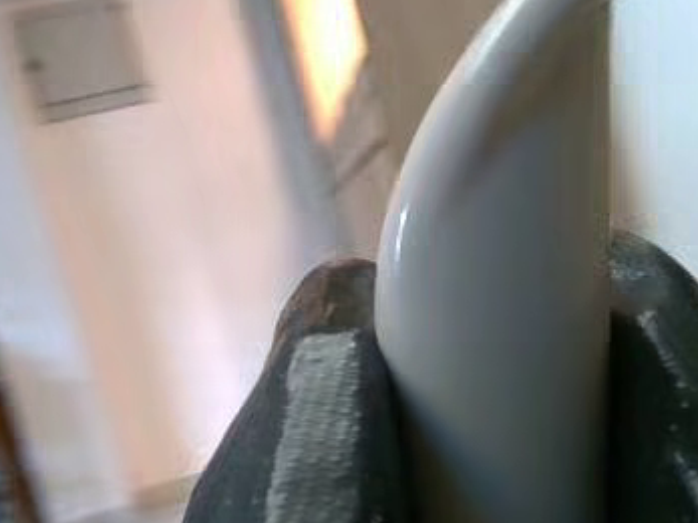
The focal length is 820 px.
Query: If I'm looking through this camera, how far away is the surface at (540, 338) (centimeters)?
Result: ~6.4 centimeters.
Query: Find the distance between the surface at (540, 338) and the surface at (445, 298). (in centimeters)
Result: ~0.8 centimeters.
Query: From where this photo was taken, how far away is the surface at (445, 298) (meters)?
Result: ~0.064 meters.
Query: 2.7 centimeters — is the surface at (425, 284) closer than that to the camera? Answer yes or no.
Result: No.
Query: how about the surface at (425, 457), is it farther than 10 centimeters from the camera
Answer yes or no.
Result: No.
